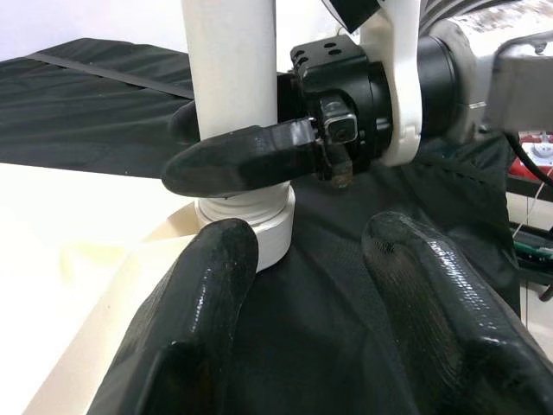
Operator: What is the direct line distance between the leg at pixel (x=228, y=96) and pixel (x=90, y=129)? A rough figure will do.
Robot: 203 mm
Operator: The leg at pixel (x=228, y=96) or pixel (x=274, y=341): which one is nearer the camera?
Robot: the leg at pixel (x=228, y=96)
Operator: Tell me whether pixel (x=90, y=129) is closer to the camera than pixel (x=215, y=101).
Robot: no
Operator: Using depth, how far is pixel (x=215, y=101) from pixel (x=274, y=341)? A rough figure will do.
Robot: 109 mm
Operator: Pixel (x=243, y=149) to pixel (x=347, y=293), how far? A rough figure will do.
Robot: 96 mm
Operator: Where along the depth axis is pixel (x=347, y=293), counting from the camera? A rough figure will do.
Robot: 179 mm
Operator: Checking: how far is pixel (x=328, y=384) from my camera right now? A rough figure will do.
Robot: 145 mm
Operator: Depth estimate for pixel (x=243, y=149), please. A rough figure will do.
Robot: 127 mm
